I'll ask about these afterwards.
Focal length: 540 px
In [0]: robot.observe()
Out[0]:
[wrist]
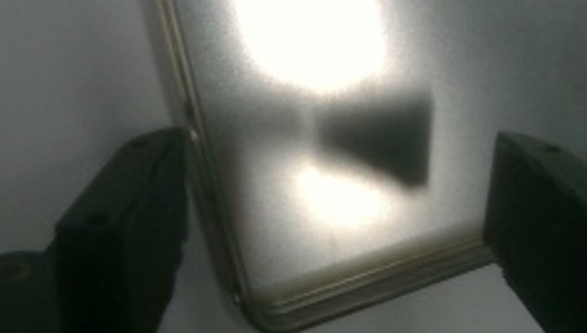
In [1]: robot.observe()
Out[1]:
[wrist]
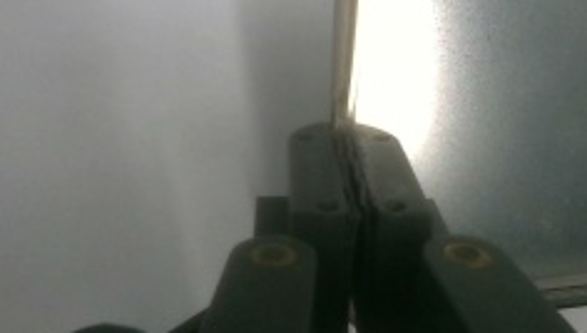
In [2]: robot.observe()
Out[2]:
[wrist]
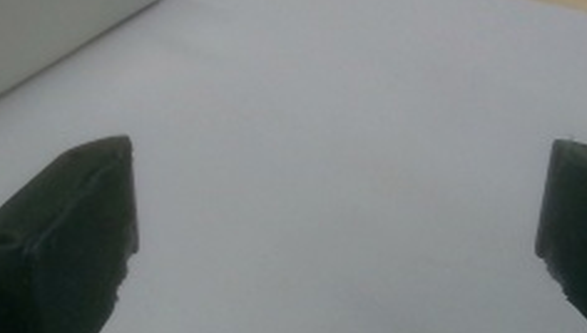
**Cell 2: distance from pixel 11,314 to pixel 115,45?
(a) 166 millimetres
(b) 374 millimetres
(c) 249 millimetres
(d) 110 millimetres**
b

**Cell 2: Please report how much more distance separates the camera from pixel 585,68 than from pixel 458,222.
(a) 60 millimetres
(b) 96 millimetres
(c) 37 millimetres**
a

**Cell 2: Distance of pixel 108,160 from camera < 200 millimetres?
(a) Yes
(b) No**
a

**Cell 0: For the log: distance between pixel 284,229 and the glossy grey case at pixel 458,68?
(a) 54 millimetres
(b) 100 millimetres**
a

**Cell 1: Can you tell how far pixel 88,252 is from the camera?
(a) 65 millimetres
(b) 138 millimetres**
b

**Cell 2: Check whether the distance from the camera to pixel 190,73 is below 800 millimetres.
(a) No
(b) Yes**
b

